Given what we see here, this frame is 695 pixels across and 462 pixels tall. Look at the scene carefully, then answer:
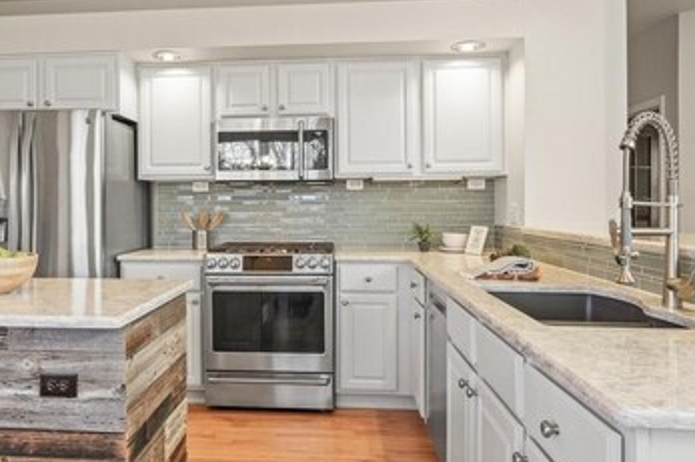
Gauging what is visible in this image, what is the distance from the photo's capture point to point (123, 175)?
11.4 feet

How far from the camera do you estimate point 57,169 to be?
3.17 metres

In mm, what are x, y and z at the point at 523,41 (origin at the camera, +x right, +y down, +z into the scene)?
(1025, -1134, 3403)

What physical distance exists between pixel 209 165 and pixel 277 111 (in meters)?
0.59

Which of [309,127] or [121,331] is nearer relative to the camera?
[121,331]

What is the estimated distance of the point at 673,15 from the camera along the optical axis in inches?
200

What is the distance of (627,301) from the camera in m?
1.99

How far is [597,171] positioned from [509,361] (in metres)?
2.32

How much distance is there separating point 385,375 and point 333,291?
1.94 ft

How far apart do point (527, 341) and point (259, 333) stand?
2219 millimetres

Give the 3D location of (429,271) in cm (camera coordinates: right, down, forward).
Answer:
(38, 19, 275)

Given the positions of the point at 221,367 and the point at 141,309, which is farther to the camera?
the point at 221,367

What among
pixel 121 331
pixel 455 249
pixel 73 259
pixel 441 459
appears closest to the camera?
pixel 121 331

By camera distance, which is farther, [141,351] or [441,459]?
[441,459]

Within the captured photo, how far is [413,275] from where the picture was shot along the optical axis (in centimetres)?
333

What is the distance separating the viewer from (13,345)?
1.55m

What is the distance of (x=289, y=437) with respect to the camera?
3.02 metres

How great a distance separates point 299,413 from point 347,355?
18.0 inches

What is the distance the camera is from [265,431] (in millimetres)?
3087

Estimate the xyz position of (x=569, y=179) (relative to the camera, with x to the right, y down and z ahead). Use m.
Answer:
(1.29, -0.31, 3.45)

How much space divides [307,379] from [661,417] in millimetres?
2615

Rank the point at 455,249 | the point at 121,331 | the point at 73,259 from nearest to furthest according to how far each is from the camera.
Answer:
the point at 121,331, the point at 73,259, the point at 455,249

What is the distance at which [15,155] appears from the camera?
315 centimetres
